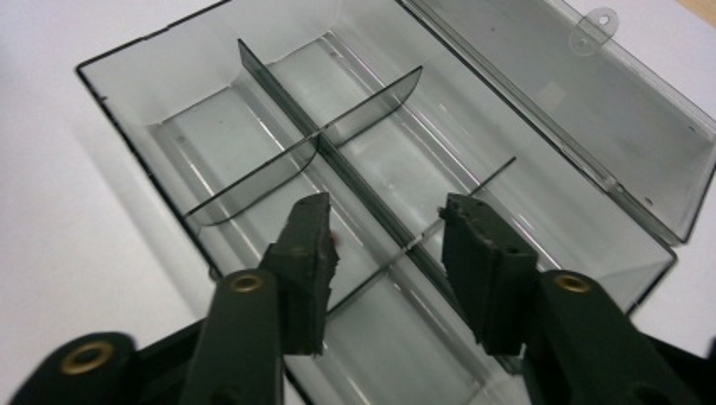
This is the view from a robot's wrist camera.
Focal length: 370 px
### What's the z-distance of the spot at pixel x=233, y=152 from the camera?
17.0 cm

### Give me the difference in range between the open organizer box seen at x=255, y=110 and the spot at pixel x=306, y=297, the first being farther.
10.8 cm

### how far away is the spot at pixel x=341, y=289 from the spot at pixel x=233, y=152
8.0 cm

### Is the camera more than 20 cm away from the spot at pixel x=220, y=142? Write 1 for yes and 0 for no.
0

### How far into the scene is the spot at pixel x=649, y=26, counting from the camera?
22.9 cm

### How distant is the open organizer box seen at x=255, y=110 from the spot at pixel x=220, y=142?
2.4 cm

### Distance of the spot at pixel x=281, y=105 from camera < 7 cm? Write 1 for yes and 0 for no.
0

